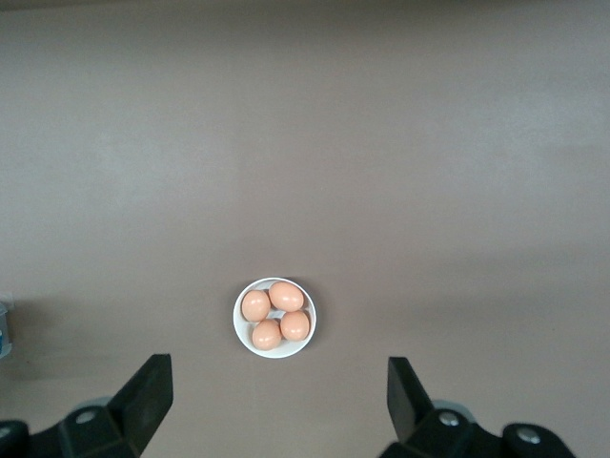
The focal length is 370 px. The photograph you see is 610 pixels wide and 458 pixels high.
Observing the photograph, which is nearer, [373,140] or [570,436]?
[373,140]

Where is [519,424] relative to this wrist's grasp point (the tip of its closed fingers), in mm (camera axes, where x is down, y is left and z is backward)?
(-6, -70, 61)

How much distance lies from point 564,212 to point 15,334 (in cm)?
87.7

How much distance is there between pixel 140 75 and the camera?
541mm

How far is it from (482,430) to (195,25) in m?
0.59

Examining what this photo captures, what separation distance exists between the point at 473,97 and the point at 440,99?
0.155 feet

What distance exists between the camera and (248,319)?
0.54 meters

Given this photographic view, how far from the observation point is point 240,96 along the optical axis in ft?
1.78

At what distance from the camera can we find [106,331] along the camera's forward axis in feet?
1.91

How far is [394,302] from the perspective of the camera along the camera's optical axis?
56.7cm

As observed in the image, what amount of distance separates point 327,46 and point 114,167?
36.5 cm

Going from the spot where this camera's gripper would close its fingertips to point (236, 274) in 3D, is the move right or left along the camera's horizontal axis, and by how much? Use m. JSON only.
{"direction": "left", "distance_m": 0.098}

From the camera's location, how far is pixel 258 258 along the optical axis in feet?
1.85

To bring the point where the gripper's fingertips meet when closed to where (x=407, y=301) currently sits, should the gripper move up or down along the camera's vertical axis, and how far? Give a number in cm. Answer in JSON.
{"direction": "down", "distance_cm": 5.0}

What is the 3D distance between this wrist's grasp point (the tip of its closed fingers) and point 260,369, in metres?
0.45

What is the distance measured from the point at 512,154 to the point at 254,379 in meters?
0.52

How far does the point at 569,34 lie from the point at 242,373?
0.70 metres

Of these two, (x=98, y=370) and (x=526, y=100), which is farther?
(x=98, y=370)

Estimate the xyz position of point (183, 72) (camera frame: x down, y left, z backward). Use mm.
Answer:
(-233, 182, -540)

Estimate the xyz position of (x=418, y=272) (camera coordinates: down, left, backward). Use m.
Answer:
(0.064, -0.170, -0.562)

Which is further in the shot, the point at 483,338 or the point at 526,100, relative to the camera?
the point at 483,338

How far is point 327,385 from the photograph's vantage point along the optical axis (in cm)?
58.3

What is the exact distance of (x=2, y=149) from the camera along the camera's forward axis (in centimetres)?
55.7

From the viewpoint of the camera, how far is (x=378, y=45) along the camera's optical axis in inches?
20.85

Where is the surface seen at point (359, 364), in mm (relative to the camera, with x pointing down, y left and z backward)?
(211, -82, -578)
